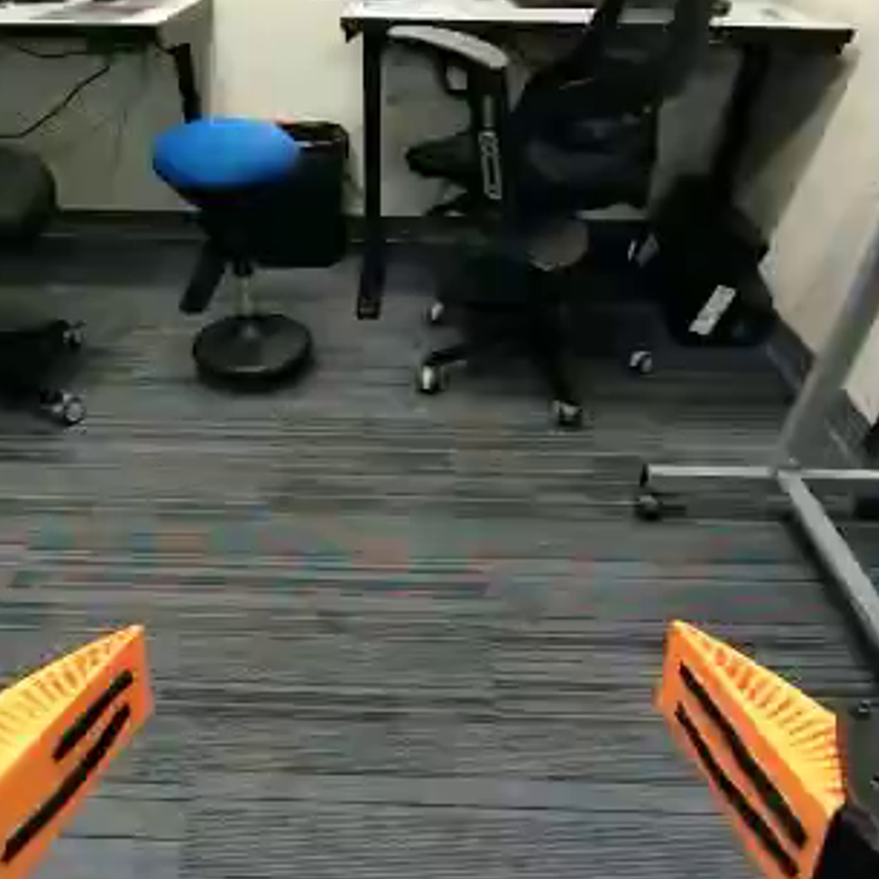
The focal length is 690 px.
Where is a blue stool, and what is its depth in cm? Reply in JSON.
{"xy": [226, 162], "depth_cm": 143.9}
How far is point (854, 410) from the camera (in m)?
1.653
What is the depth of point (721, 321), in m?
2.069
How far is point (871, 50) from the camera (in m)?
1.605
